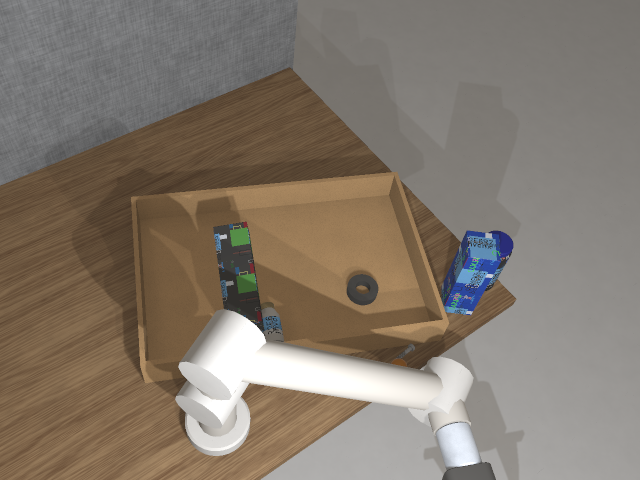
- the bottle located at (271, 322) distance from viewpoint: 1.35 m.
- nearer the camera, the point at (615, 67) or the point at (354, 203): The point at (354, 203).
- the point at (165, 258) z-depth: 1.47 m.
- line length the bottle located at (271, 322) to the box located at (238, 271): 0.12 m.
